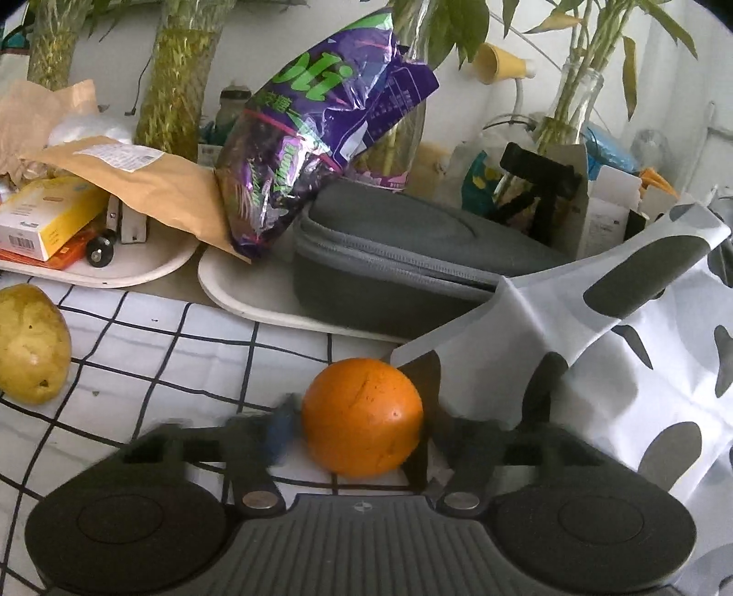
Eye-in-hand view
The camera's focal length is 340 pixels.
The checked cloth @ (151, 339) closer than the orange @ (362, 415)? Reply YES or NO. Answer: NO.
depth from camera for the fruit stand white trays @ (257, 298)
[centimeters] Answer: It's 20.8 centimeters away.
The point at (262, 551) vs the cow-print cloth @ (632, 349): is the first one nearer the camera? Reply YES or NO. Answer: YES.
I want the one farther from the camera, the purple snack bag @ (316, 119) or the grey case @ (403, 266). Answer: The purple snack bag is the more distant one.
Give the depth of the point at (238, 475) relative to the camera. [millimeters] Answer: Maybe 64 millimeters.
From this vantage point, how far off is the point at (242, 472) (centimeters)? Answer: About 6.5 centimeters from the camera.
